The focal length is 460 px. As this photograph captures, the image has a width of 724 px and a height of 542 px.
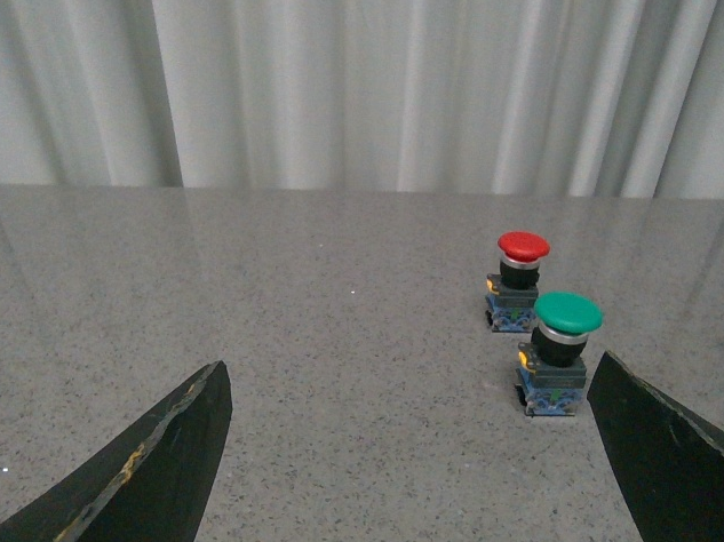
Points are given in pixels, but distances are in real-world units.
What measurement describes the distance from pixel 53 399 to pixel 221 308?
141 mm

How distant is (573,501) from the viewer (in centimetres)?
24.1

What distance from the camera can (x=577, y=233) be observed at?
55.2 cm

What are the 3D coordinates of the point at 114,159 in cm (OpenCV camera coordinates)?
(-36.3, -16.4, 66.8)

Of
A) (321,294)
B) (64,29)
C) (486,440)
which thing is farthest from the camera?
(64,29)

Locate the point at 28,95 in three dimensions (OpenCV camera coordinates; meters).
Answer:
(-0.479, -0.251, 0.651)

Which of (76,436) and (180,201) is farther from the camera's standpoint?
(180,201)

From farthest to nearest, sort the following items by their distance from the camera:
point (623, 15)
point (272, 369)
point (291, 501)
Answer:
point (623, 15) → point (272, 369) → point (291, 501)

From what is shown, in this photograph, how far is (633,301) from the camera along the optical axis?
41.9 centimetres

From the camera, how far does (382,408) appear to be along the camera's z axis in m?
0.298

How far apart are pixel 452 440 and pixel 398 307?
0.495ft

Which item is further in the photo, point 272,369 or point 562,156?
point 562,156

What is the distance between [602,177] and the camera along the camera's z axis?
0.676 meters

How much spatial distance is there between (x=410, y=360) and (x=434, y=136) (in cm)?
40.2

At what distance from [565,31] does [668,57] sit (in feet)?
0.430

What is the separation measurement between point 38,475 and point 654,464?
0.303 metres

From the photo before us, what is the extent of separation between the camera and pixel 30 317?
39.2 centimetres

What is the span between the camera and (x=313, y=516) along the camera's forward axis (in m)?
0.233

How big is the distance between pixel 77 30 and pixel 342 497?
643 mm

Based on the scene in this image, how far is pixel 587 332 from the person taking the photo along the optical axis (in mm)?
256

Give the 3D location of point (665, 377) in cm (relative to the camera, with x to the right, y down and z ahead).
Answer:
(22.0, 7.8, 32.8)

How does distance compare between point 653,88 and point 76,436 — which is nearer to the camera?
point 76,436

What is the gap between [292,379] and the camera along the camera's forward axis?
0.324 m
